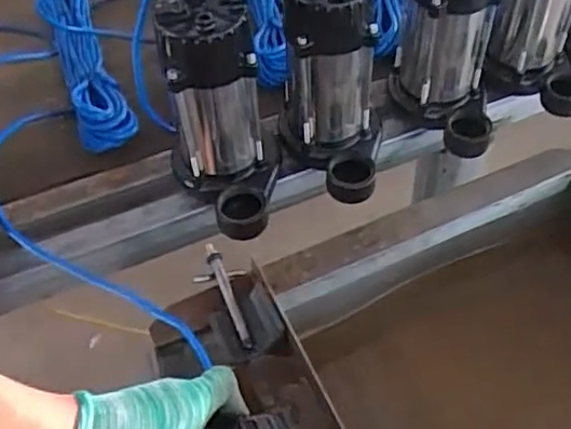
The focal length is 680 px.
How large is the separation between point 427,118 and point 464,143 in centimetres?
6.2

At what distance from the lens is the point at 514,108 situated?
2.929ft

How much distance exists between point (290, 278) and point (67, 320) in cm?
59.9

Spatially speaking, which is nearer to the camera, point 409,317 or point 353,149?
point 353,149

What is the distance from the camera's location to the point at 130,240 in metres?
0.768

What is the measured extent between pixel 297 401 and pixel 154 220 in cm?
25.9

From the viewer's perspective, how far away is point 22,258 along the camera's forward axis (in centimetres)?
74.4

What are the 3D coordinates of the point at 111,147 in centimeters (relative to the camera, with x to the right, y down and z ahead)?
(-21.1, -8.3, 84.4)

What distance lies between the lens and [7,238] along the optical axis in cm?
74.9

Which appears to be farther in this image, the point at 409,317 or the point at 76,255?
the point at 409,317

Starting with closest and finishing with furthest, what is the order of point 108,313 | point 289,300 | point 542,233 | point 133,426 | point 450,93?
point 133,426
point 289,300
point 450,93
point 542,233
point 108,313

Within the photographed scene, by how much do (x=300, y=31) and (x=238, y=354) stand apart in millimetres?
324

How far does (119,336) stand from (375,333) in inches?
19.02

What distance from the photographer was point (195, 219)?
31.28 inches

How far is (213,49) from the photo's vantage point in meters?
0.627

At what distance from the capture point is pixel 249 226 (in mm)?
733

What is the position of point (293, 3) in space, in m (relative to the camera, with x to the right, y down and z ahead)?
(0.008, -0.208, 0.658)

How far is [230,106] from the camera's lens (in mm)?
885

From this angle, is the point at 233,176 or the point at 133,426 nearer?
the point at 133,426

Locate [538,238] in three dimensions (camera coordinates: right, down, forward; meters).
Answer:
(0.348, 0.033, 0.913)

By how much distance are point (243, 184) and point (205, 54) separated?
0.569ft

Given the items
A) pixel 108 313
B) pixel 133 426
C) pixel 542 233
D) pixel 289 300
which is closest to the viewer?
pixel 133 426

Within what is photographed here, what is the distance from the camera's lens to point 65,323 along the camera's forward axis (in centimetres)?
118.8
